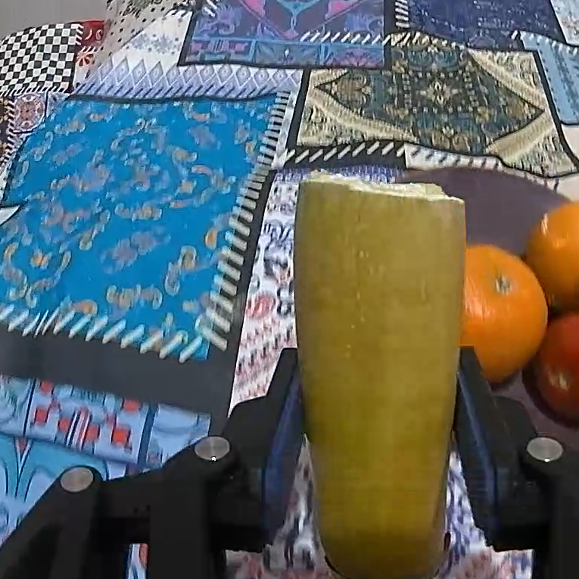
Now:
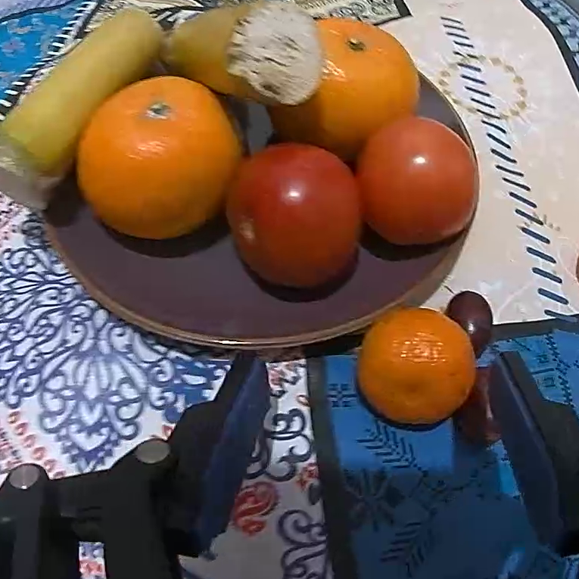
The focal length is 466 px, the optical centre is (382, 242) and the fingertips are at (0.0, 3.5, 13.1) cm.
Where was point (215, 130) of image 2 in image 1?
[537, 303]
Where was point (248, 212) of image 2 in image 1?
[566, 369]
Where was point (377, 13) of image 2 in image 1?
[555, 163]
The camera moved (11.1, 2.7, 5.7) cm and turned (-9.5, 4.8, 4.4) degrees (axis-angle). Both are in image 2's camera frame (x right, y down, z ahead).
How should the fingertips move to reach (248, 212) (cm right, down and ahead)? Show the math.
Match in image 1: (566, 369)
Lens distortion: too large to triangulate
Depth ≈ 14.2 cm
Right of the camera = (x − centre x) × depth / focal length = (248 − 382) × 14.2 / 466 = -4.1 cm
Down from the camera = (y − centre y) × depth / focal length = (212 − 242) × 14.2 / 466 = -0.9 cm
From the fingertips = (right, down, depth) − fingertips = (-4.1, -0.9, 14.2) − (0.0, 3.5, 13.1) = (-4.1, -4.4, 1.1) cm
Would the fingertips close on that exact spot? no
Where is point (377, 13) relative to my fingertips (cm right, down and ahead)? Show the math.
Match in image 1: (555, 163)
Lens distortion: too large to triangulate
Depth ≈ 30.7 cm
Right of the camera ≈ -0.3 cm
Down from the camera ≈ -16.5 cm
From the fingertips = (right, down, depth) − fingertips = (-0.3, -16.5, 30.7) − (0.0, 3.5, 13.1) = (-0.3, -20.0, 17.6) cm
Would the fingertips close on that exact spot? no
